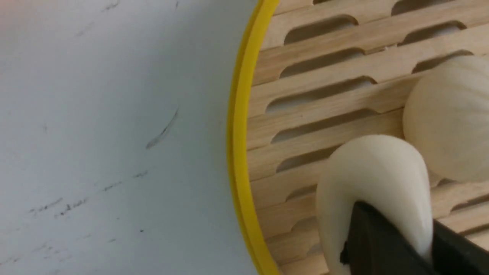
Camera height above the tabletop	19.3 centimeters
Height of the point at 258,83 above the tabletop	3.1 centimeters
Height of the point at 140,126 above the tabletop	0.0 centimeters
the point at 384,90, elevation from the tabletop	3.0 centimeters
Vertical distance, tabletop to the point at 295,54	3.0 centimeters
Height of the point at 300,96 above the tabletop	2.9 centimeters
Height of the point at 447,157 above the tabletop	5.2 centimeters
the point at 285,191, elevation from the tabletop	3.2 centimeters
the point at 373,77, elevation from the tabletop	3.0 centimeters
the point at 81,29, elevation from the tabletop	0.0 centimeters
